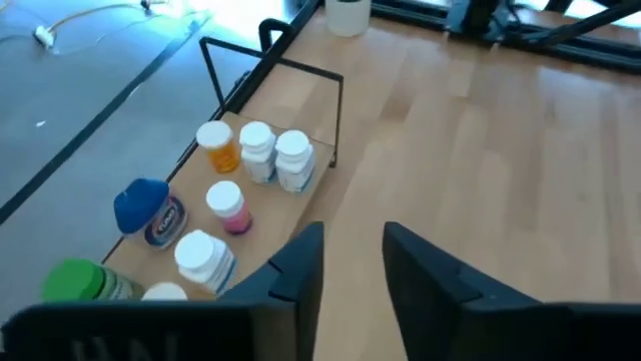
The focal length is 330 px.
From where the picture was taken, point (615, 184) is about 20.0 inches away.
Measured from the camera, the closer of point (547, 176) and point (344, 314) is point (344, 314).
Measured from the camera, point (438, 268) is 2.9 inches away.
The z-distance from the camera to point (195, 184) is 18.1 inches.
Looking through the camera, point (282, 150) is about 15.6 inches away.
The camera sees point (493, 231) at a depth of 18.5 inches.
